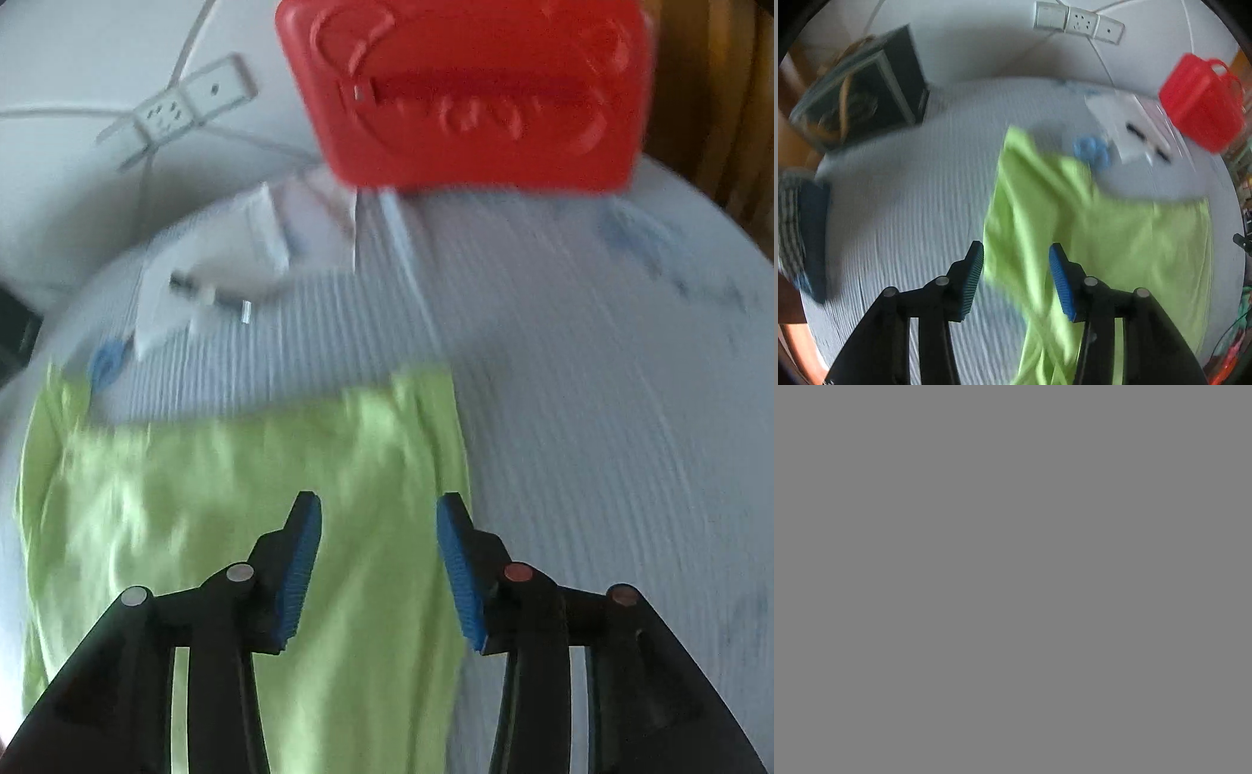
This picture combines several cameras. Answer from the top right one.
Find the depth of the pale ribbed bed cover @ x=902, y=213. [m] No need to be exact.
The camera sees the pale ribbed bed cover @ x=902, y=213 at a depth of 0.23 metres.
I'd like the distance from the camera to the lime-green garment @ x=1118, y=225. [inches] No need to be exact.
From the lens, the lime-green garment @ x=1118, y=225 is about 9 inches away.
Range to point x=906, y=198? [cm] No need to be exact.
The camera sees point x=906, y=198 at a depth of 23 centimetres.
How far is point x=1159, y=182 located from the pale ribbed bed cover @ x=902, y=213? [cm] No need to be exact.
The distance of point x=1159, y=182 from the pale ribbed bed cover @ x=902, y=213 is about 46 centimetres.
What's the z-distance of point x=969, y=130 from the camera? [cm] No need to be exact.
The estimated depth of point x=969, y=130 from the camera is 28 centimetres.
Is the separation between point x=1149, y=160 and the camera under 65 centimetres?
yes
